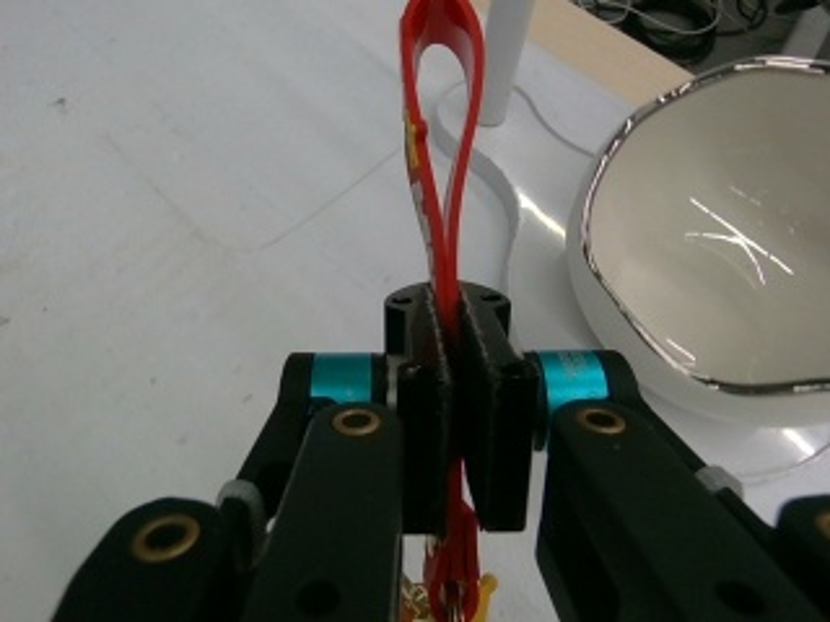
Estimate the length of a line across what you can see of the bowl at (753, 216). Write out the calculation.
True size: about 13.2 cm
Edge pixels: (750, 60), (750, 423)
Size in the image = 423 - 60 = 363 px
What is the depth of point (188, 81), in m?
0.34
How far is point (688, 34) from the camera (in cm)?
133.0
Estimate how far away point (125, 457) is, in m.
0.24
